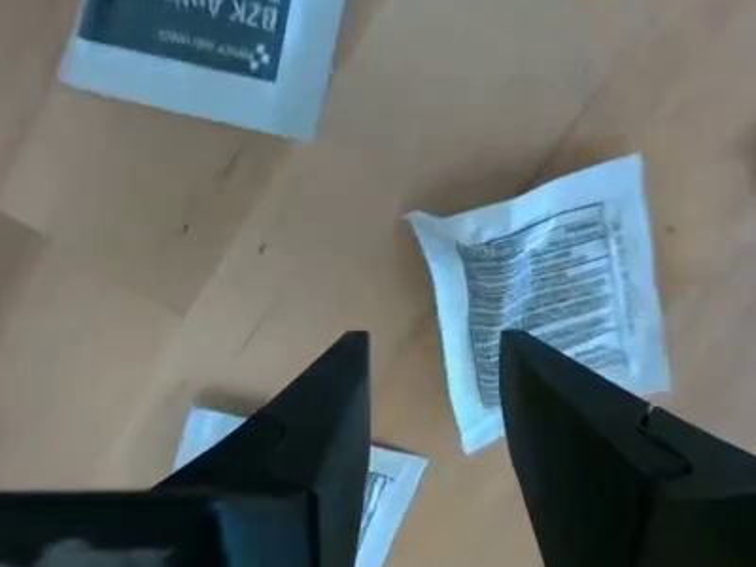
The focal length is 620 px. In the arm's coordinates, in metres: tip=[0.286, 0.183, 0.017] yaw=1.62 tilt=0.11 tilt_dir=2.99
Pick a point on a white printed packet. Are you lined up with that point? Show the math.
White printed packet: at (549, 297)
Where the gripper would land: (436, 316)
Offset right in the image ≈ 0.025 m
Offset up in the image ≈ 0.004 m
Image right, in the arm's axes = (cos(yaw), sin(yaw)) = (cos(1.62), sin(1.62)) = (-0.049, 0.999)
Image up, in the arm's axes = (-sin(yaw), cos(yaw)) = (-0.999, -0.049)
Move = offset right · image right + offset up · image up = 0.025 · (-0.049, 0.999) + 0.004 · (-0.999, -0.049) = (-0.005, 0.025) m
Target = tip + move = (0.286, 0.183) + (-0.005, 0.025) = (0.281, 0.208) m
Distance to move = √((-0.005)² + 0.025²) = 0.025 m
Lined up (within 0.02 m)? 0.025 ≥ 0.02, so no
